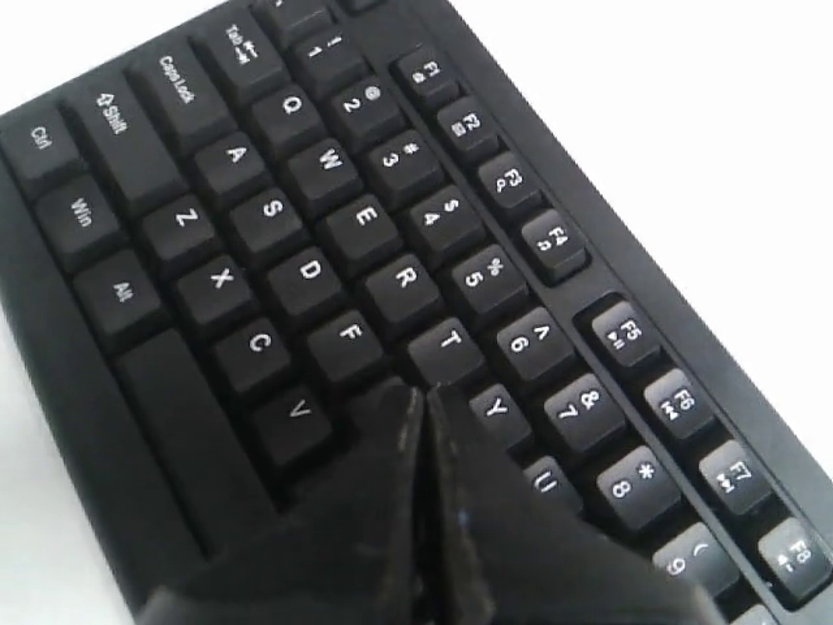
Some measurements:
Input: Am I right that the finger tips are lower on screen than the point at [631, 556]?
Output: no
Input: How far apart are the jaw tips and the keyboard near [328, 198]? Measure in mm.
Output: 72 millimeters
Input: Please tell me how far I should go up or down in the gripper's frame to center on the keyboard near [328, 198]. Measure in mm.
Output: up 38 millimeters
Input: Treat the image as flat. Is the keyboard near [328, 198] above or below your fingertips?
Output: above
